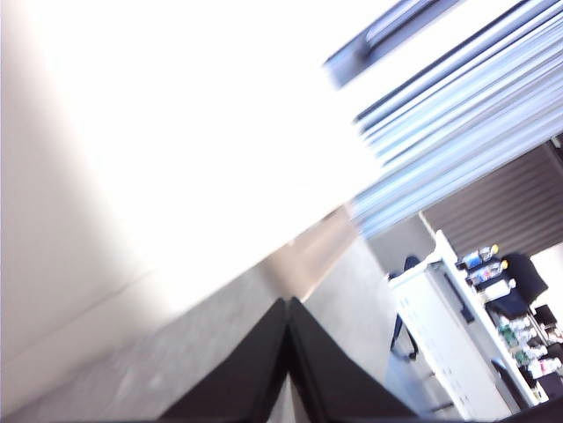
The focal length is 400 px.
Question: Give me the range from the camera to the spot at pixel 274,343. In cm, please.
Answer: ~9.6 centimeters

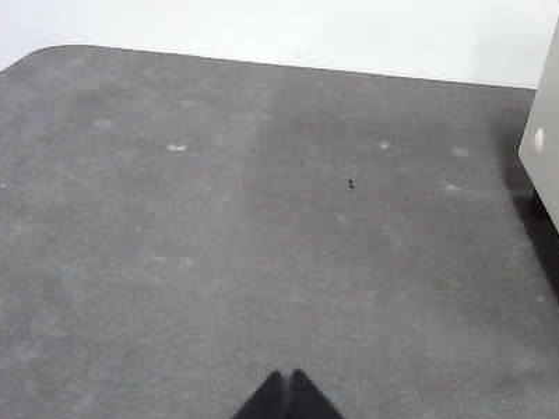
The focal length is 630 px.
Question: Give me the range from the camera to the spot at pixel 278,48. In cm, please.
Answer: ~70.0 centimeters

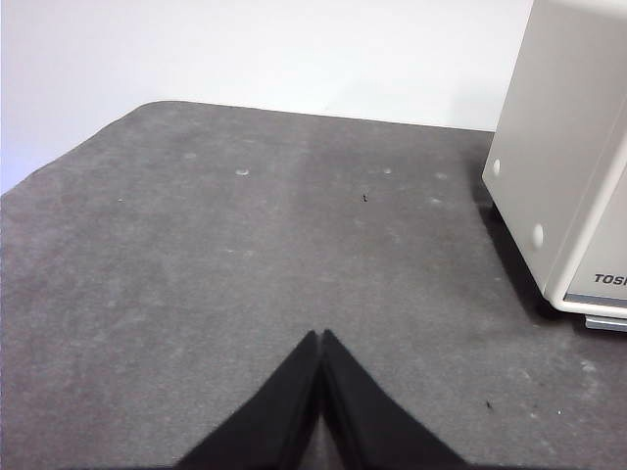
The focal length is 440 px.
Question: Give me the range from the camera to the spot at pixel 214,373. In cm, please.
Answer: ~26.4 centimeters

